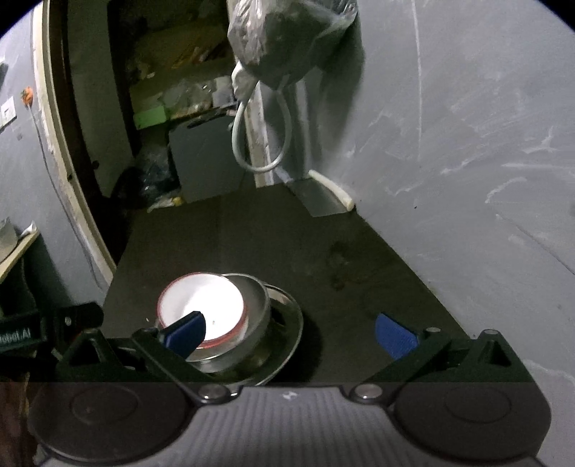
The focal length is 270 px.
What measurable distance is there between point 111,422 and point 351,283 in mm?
350

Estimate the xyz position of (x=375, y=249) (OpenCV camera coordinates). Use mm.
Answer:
(136, 4, 421)

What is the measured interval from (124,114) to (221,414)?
227.1 centimetres

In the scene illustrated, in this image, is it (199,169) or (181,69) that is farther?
(181,69)

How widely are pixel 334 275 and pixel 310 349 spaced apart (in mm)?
130

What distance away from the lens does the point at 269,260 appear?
42.7cm

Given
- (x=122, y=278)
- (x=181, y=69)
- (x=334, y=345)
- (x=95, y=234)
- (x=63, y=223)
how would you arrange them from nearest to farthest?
(x=334, y=345) < (x=122, y=278) < (x=63, y=223) < (x=95, y=234) < (x=181, y=69)

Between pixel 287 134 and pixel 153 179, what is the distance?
127.6cm

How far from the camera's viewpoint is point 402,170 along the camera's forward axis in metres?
0.343

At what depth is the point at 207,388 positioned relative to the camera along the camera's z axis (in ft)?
0.180

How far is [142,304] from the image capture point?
1.195 feet

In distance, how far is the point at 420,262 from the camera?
0.350m

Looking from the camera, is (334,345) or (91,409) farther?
(334,345)

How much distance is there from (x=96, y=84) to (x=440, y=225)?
6.993 feet

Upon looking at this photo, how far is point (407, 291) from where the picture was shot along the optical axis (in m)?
0.338

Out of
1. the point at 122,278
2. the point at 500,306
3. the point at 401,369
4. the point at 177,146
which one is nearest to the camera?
the point at 401,369

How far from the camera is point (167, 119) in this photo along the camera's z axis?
5.531 ft

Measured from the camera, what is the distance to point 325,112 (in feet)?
1.816

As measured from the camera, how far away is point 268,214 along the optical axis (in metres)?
0.554

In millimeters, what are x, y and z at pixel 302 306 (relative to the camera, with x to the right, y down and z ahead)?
(13, 76, 340)

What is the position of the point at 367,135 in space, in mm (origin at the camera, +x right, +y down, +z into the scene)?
(128, -188, 409)

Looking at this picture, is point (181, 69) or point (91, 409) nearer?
point (91, 409)

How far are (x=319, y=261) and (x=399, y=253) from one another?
0.429 ft
